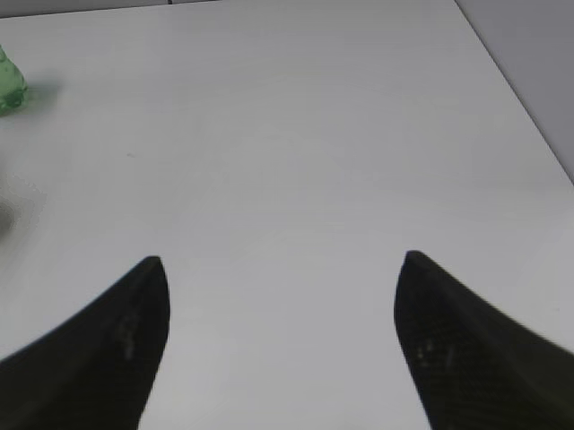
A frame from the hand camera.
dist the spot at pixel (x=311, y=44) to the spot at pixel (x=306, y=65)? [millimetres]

~44 millimetres.

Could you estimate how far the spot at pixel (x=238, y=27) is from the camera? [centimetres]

~57.8 centimetres.

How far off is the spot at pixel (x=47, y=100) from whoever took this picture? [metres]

~0.496 metres.

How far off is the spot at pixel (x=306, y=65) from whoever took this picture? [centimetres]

~52.1 centimetres.

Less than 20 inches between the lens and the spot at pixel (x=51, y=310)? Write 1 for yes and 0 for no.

1

